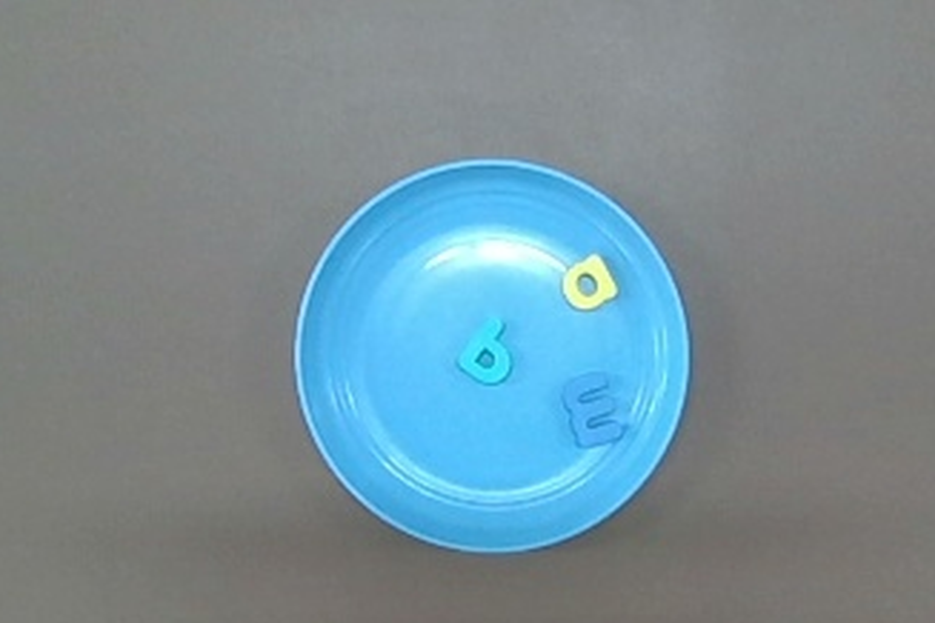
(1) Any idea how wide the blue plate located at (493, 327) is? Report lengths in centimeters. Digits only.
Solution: 20
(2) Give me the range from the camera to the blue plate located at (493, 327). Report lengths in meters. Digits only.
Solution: 0.57
